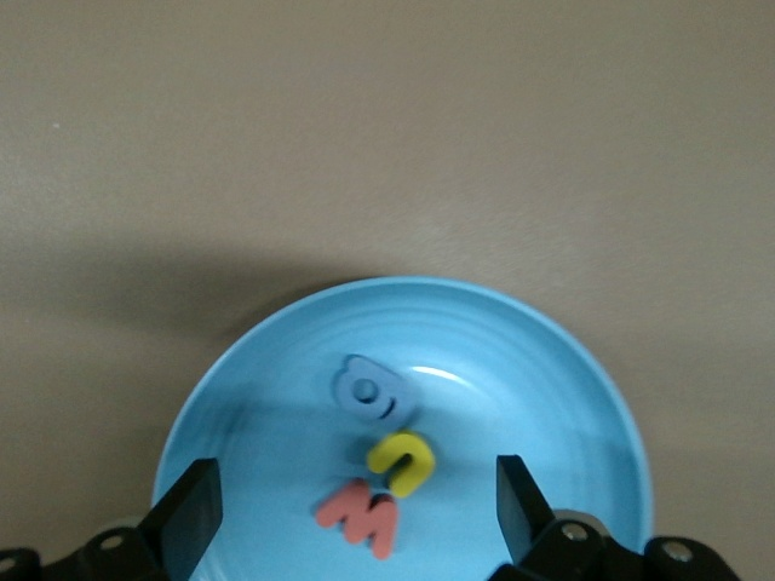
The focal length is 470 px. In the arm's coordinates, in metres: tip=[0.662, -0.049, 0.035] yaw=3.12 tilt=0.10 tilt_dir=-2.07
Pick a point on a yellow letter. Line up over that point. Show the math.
Yellow letter: pixel (402, 465)
Spot straight below the gripper: (360, 431)
Error right in the image ≈ 0.017 m
Error up in the image ≈ -0.015 m
Image right, in the arm's axes = (cos(yaw), sin(yaw)) = (cos(3.12), sin(3.12)) = (-1.000, 0.022)
Image up, in the arm's axes = (-sin(yaw), cos(yaw)) = (-0.022, -1.000)
Move = error right * image right + error up * image up = 0.017 * (-1.000, 0.022) + (-0.015) * (-0.022, -1.000) = (-0.017, 0.015) m
Goal = tip + move = (0.662, -0.049) + (-0.017, 0.015) = (0.645, -0.034) m
Distance to move = sqrt((-0.017)^2 + 0.015^2) = 0.023 m
Lined up to begin with (within 0.02 m)? 0.023 >= 0.02, so no
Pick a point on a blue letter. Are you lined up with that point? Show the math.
Blue letter: pixel (369, 392)
Spot straight below the gripper: (360, 431)
Error right in the image ≈ 0.005 m
Error up in the image ≈ 0.017 m
Image right, in the arm's axes = (cos(yaw), sin(yaw)) = (cos(3.12), sin(3.12)) = (-1.000, 0.022)
Image up, in the arm's axes = (-sin(yaw), cos(yaw)) = (-0.022, -1.000)
Move = error right * image right + error up * image up = 0.005 * (-1.000, 0.022) + 0.017 * (-0.022, -1.000) = (-0.005, -0.017) m
Goal = tip + move = (0.662, -0.049) + (-0.005, -0.017) = (0.657, -0.066) m
Distance to move = sqrt((-0.005)^2 + (-0.017)^2) = 0.018 m
Lined up (within 0.02 m)? 0.018 < 0.02, so yes
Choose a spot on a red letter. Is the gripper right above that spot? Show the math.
Red letter: pixel (360, 515)
Spot straight below the gripper: (360, 431)
Error right in the image ≈ 0.000 m
Error up in the image ≈ -0.033 m
Image right, in the arm's axes = (cos(yaw), sin(yaw)) = (cos(3.12), sin(3.12)) = (-1.000, 0.022)
Image up, in the arm's axes = (-sin(yaw), cos(yaw)) = (-0.022, -1.000)
Move = error right * image right + error up * image up = 0.000 * (-1.000, 0.022) + (-0.033) * (-0.022, -1.000) = (0.001, 0.033) m
Goal = tip + move = (0.662, -0.049) + (0.001, 0.033) = (0.663, -0.016) m
Distance to move = sqrt(0.001^2 + 0.033^2) = 0.033 m
Lined up (within 0.02 m)? 0.033 >= 0.02, so no
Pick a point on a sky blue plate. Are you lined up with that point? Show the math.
Sky blue plate: pixel (545, 401)
Spot straight below the gripper: (360, 431)
Error right in the image ≈ 0.078 m
Error up in the image ≈ 0.013 m
Image right, in the arm's axes = (cos(yaw), sin(yaw)) = (cos(3.12), sin(3.12)) = (-1.000, 0.022)
Image up, in the arm's axes = (-sin(yaw), cos(yaw)) = (-0.022, -1.000)
Move = error right * image right + error up * image up = 0.078 * (-1.000, 0.022) + 0.013 * (-0.022, -1.000) = (-0.078, -0.011) m
Goal = tip + move = (0.662, -0.049) + (-0.078, -0.011) = (0.584, -0.060) m
Distance to move = sqrt((-0.078)^2 + (-0.011)^2) = 0.079 m
Lined up (within 0.02 m)? 0.079 >= 0.02, so no
